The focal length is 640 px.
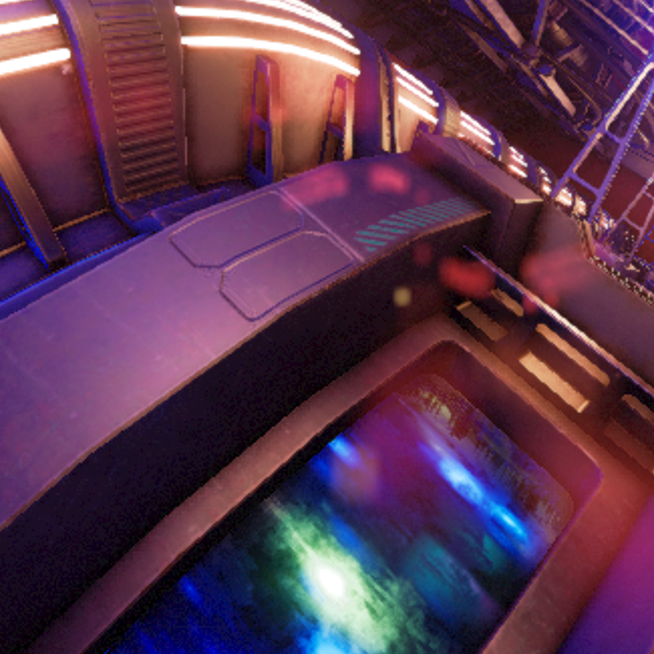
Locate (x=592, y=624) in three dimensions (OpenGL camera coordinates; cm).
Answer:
(100, -107, -246)

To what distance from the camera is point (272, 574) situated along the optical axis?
2.86 meters

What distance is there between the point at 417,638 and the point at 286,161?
2.95 metres

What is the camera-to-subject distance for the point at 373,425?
10.6 feet

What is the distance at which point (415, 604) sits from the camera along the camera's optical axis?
2.79 metres

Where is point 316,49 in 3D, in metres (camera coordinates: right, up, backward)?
(-0.06, 1.90, -4.20)

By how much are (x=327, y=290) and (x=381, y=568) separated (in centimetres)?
117

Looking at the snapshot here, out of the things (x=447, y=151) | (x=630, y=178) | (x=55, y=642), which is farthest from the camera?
(x=630, y=178)

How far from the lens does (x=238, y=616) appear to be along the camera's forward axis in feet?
9.15

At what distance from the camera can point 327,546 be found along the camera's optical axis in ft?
9.52

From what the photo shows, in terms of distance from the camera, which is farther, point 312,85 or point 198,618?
point 312,85

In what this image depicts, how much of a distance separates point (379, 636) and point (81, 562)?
1.14 meters

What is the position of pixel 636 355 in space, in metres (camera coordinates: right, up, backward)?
(1.86, -0.16, -3.70)

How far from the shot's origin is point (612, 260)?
8171 millimetres

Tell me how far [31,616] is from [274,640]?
2.81ft

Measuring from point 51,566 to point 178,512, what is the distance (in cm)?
45

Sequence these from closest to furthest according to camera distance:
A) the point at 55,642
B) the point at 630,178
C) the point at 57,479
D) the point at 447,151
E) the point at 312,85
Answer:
the point at 57,479, the point at 55,642, the point at 447,151, the point at 312,85, the point at 630,178

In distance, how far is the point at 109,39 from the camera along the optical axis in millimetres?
3103

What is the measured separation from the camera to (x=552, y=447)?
3.27m

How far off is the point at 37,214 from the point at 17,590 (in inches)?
61.6

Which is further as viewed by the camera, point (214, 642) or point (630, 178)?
point (630, 178)

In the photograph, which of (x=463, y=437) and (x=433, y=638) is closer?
(x=433, y=638)

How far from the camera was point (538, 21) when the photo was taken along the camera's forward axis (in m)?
9.89
